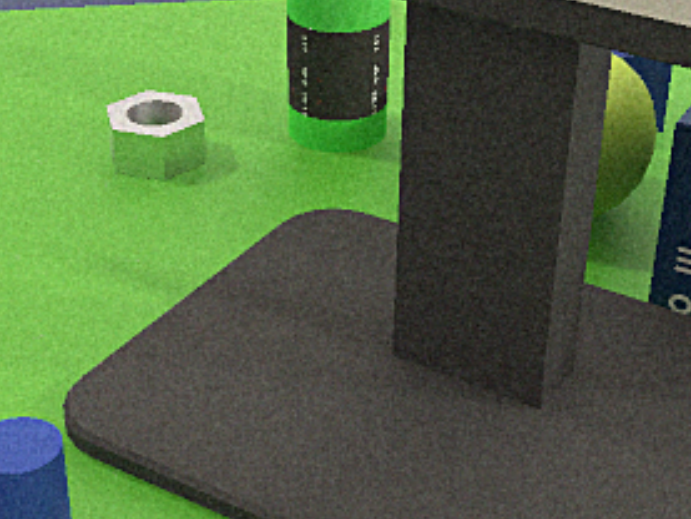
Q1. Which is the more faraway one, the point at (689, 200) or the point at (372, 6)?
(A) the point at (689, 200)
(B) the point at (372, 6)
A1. B

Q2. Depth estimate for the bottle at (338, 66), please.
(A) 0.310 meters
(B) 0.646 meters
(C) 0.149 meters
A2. B

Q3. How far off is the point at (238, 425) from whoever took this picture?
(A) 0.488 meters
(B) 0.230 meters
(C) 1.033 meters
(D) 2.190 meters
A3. A

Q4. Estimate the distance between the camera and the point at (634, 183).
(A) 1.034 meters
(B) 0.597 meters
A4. B

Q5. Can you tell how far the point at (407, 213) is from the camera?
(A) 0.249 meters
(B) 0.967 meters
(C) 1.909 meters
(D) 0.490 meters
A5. D

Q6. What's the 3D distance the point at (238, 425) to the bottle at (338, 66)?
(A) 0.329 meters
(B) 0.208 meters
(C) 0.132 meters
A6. B

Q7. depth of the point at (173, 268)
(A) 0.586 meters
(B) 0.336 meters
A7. A

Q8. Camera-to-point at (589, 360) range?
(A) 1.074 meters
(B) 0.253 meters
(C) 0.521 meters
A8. C

